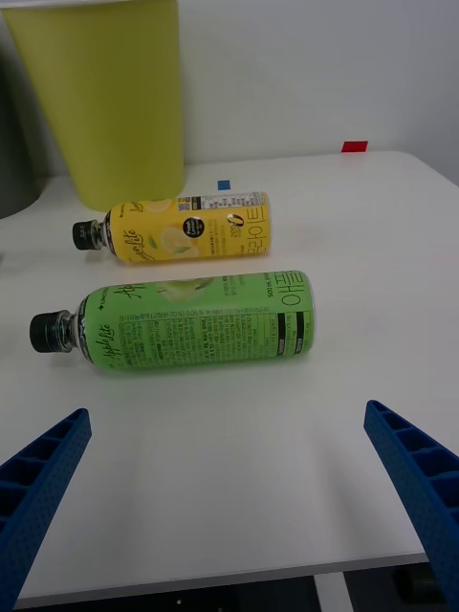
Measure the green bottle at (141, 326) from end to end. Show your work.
Real size ~ 20.2 cm
Edge pixels: (30, 336), (312, 311)
Size in pixels = sqrt((312 - 30)**2 + (336 - 311)**2) = 283 px
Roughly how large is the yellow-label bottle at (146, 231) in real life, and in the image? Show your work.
Real size ~ 20.3 cm
Edge pixels: (74, 237), (270, 221)
Size in pixels = sqrt((270 - 74)**2 + (237 - 221)**2) = 197 px
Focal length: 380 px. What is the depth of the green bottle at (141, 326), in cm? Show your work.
Depth = focal length * real size / size in pixels = 380 * 20.2 / 283 = 27.1 cm
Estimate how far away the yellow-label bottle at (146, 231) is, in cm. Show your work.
Depth = focal length * real size / size in pixels = 380 * 20.3 / 197 = 39.2 cm
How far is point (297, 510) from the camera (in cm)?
20.7
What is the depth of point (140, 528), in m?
0.204
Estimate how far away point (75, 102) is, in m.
0.418
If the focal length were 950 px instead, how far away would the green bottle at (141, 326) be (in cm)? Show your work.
Depth = focal length * real size / size in pixels = 950 * 20.2 / 283 = 67.8 cm
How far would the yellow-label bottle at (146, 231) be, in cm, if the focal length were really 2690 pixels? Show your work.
Depth = focal length * real size / size in pixels = 2690 * 20.3 / 197 = 277.2 cm
